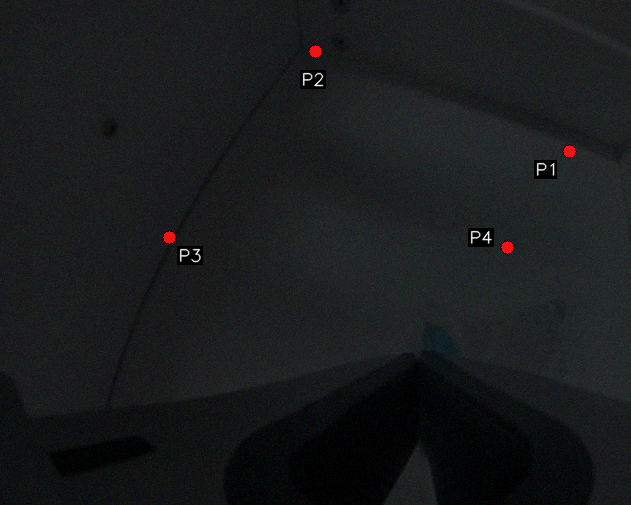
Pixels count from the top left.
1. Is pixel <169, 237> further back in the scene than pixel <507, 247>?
yes
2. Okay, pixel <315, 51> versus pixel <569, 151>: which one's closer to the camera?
pixel <569, 151>
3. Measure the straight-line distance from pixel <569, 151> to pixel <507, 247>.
~10.3 cm
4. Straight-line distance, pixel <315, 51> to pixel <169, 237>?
~17.5 cm
